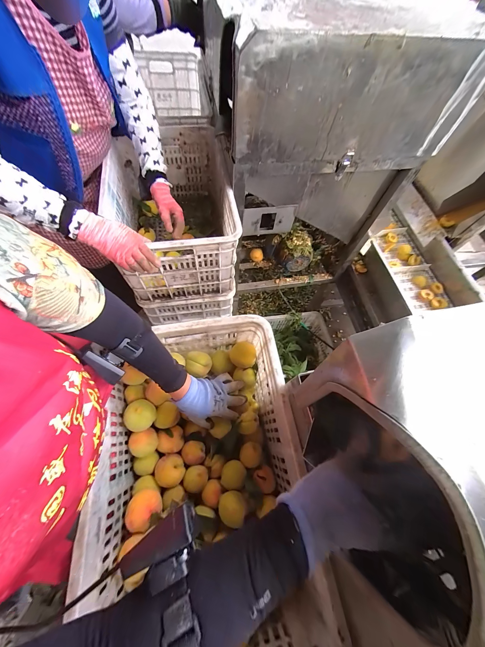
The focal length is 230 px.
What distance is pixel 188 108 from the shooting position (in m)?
1.063

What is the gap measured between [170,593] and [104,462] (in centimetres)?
25.9

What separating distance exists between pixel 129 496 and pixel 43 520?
12.98 inches

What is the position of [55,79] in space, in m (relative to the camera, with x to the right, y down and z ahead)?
(-0.356, -0.466, 0.435)

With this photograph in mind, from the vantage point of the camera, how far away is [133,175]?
32.94 inches

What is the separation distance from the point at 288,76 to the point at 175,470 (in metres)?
0.839

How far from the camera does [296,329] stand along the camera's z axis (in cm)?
142.7

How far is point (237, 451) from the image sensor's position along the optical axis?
1.828 ft

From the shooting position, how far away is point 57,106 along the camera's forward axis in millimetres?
444

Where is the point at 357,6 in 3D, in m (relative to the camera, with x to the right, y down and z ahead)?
(0.238, -0.656, 0.473)

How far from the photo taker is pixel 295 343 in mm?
1416

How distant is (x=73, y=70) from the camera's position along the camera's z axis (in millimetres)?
445

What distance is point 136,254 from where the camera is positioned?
1.721ft

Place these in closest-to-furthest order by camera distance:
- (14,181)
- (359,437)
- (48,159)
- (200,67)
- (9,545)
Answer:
(9,545) → (359,437) → (14,181) → (48,159) → (200,67)

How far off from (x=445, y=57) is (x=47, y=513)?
3.358 feet

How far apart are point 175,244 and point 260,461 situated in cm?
55.3

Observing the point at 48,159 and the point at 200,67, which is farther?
the point at 200,67

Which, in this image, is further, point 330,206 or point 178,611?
point 330,206

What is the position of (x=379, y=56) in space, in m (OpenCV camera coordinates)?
(0.280, -0.547, 0.467)

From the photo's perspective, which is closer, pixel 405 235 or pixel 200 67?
pixel 200 67

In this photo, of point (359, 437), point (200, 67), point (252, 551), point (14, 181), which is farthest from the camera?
point (200, 67)

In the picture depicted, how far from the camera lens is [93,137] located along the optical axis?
0.560m

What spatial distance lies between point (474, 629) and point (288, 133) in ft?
2.589
